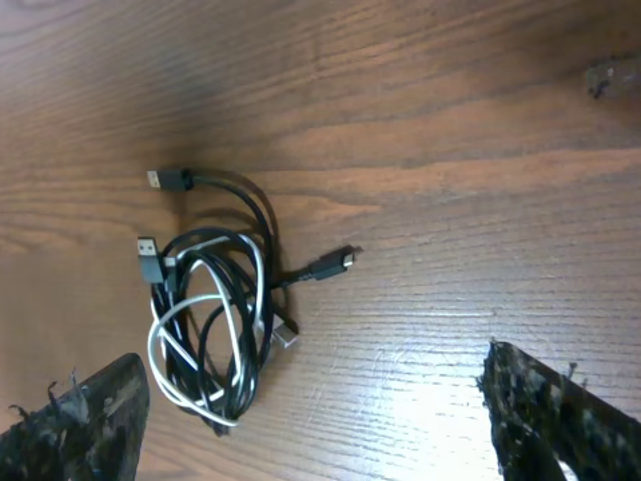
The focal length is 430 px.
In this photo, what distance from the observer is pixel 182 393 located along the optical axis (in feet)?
0.965

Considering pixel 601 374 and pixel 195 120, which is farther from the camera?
pixel 195 120

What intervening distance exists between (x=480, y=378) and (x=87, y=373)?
33.9 cm

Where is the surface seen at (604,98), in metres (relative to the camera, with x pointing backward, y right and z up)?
(-0.185, 0.119, 0.060)

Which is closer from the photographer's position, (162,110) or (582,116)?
(582,116)

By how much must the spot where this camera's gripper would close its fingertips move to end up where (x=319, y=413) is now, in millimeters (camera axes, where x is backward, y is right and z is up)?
(-170, 3, -71)

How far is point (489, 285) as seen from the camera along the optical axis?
0.698 ft

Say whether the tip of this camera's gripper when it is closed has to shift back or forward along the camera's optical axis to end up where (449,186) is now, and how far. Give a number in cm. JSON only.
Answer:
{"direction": "forward", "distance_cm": 12.4}

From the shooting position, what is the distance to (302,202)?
10.28 inches

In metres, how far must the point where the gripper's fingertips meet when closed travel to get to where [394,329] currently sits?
0.150

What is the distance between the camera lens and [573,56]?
18.9cm

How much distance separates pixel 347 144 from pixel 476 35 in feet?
0.269

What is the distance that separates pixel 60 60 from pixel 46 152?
0.084m

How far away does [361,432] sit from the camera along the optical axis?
0.827 feet

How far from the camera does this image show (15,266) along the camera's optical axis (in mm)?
436

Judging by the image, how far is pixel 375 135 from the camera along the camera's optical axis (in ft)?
0.772

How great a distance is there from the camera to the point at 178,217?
0.313 m

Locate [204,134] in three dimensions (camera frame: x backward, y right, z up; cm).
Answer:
(-29.5, -8.0, 7.3)

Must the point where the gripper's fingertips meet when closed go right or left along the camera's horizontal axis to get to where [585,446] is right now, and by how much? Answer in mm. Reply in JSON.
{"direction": "right", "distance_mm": 42}

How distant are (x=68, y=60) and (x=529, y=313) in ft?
1.326

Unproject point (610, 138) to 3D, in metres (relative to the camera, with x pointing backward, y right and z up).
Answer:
(-0.185, 0.122, 0.043)

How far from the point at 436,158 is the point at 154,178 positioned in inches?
8.00

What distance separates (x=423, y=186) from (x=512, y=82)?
62 mm

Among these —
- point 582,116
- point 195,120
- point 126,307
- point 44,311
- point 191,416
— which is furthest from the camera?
point 44,311

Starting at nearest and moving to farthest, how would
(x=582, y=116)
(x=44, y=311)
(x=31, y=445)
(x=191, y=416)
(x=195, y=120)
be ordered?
(x=31, y=445) < (x=582, y=116) < (x=195, y=120) < (x=191, y=416) < (x=44, y=311)

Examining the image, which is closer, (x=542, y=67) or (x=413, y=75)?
(x=542, y=67)

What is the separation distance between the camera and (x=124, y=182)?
340 millimetres
